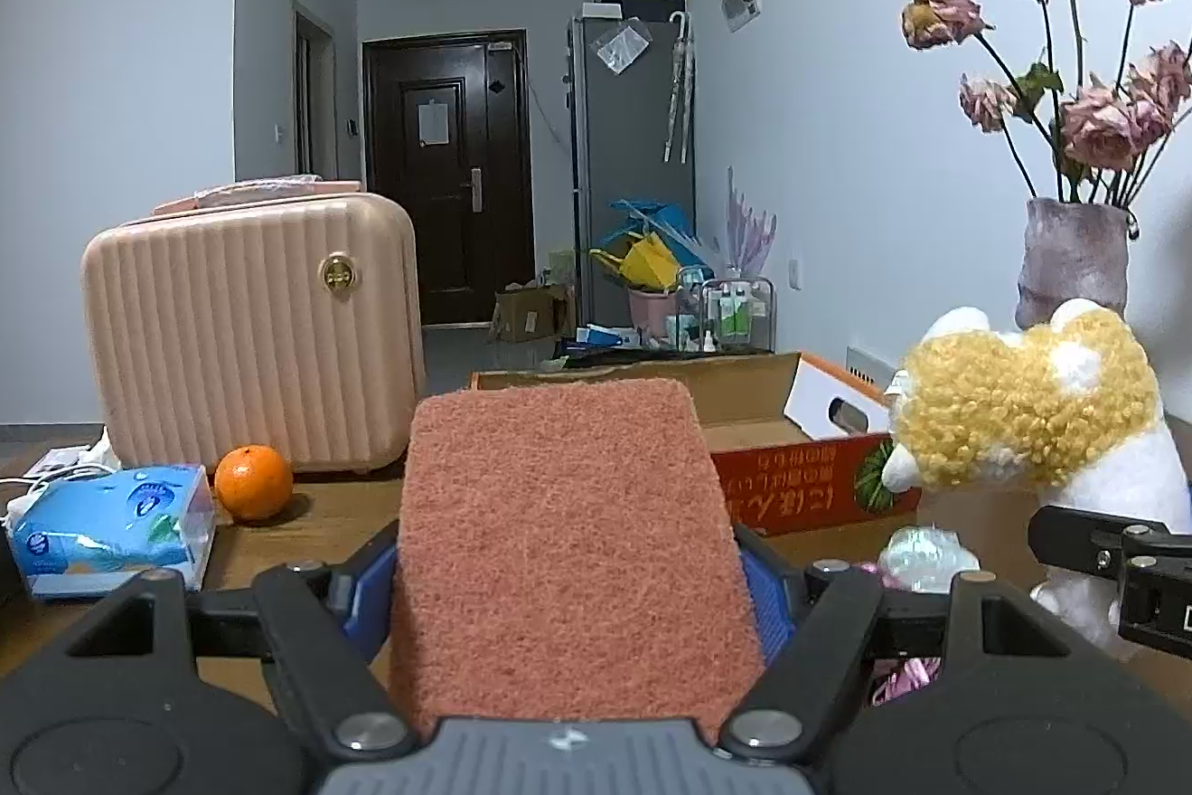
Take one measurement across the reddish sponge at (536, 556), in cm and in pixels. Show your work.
Real size ≈ 6.5 cm
Edge pixels: (400, 554), (738, 559)
Size in the image = √((738 − 400)² + (559 − 554)²) = 338 px
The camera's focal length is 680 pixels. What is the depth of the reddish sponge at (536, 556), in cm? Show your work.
Distance from the camera = focal length × real size ÷ size in the image = 680 × 6.5 ÷ 338 = 13.1 cm
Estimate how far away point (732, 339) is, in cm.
201.9
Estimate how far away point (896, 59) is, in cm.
121.0
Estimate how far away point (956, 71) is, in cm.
100.6
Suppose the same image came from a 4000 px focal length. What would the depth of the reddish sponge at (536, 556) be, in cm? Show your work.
Distance from the camera = focal length × real size ÷ size in the image = 4000 × 6.5 ÷ 338 = 76.9 cm
